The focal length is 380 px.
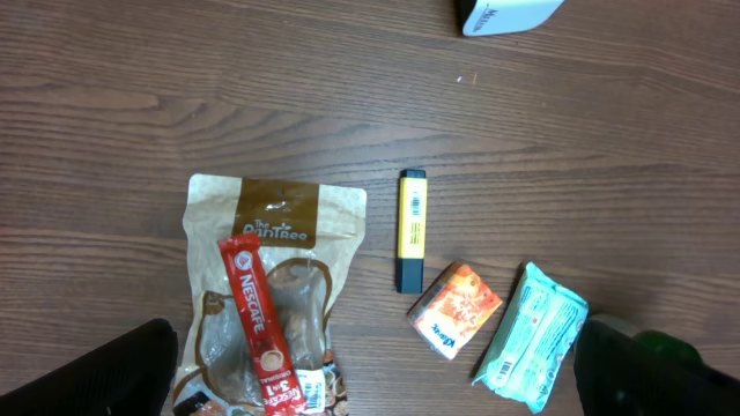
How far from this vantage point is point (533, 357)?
365 mm

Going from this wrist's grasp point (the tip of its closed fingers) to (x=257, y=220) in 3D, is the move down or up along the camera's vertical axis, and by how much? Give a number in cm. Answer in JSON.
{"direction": "up", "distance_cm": 2.4}

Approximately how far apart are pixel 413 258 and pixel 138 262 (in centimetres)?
24.2

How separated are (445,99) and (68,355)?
40.7 cm

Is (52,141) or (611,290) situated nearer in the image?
(52,141)

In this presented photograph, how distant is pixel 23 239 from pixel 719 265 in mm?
701

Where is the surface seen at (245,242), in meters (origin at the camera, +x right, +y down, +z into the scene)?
(-0.103, 0.028, 0.309)

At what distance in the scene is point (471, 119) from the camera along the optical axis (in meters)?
0.375

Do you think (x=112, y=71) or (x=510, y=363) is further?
(x=510, y=363)

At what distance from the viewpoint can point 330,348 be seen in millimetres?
341

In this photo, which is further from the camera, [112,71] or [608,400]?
[112,71]

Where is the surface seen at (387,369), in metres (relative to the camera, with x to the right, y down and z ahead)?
(0.016, 0.156, 0.363)

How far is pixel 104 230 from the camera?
1.045 ft

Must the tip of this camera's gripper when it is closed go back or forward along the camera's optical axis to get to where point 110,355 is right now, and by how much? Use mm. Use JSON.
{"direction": "back", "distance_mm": 25}

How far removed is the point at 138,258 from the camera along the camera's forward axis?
0.323m

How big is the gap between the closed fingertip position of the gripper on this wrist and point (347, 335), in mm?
275

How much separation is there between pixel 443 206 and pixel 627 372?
0.300 meters

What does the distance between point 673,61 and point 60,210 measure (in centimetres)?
63.2

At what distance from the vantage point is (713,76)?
1.397 ft

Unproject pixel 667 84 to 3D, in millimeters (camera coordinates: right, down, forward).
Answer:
(332, -138, 415)

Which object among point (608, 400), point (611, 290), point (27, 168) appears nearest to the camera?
point (608, 400)

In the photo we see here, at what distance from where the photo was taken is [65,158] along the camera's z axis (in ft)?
1.027

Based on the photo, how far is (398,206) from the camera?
0.362 meters

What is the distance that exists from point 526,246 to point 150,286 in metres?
0.359

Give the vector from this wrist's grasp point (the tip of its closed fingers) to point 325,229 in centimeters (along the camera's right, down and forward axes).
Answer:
(-3.9, -1.5, 23.8)

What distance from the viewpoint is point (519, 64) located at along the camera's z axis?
0.384 metres

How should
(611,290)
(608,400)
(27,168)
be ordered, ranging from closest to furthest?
(608,400)
(27,168)
(611,290)
